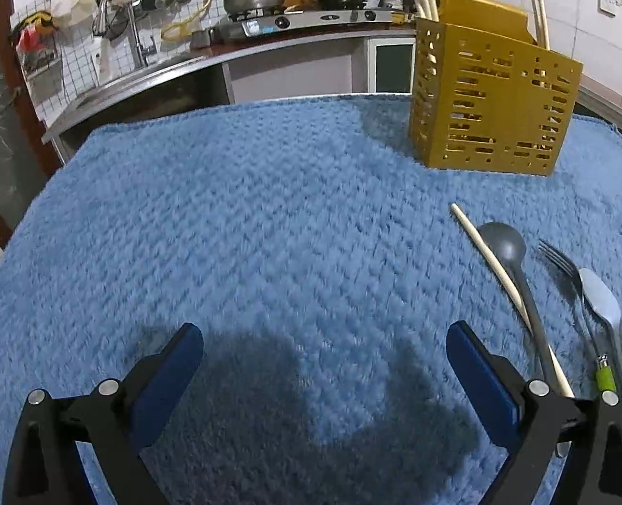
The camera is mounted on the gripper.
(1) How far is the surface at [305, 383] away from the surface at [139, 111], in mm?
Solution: 967 mm
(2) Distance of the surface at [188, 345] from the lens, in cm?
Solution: 10.0 cm
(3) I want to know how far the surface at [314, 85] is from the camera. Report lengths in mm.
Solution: 1030 mm
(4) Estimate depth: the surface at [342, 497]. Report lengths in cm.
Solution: 9.2 cm
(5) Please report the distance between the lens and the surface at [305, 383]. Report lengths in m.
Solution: 0.130 m
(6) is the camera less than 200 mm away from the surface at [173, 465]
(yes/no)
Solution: yes
